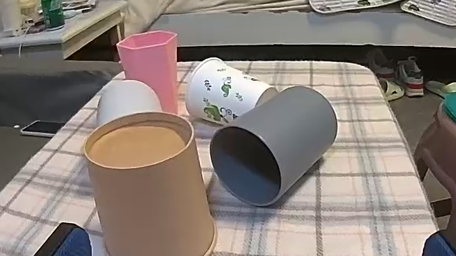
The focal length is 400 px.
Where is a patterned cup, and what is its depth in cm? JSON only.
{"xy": [226, 90], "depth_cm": 40.5}
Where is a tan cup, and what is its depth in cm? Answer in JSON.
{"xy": [150, 192], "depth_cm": 22.5}
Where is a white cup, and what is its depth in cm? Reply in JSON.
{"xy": [129, 100], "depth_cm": 34.8}
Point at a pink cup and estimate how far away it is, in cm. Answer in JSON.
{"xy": [148, 66], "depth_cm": 42.4}
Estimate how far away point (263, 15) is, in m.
1.50
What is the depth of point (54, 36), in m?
1.04
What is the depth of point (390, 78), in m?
1.71
